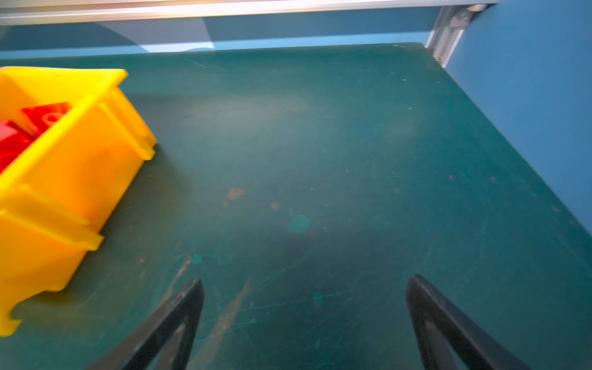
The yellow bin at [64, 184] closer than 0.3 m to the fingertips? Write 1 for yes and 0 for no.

1

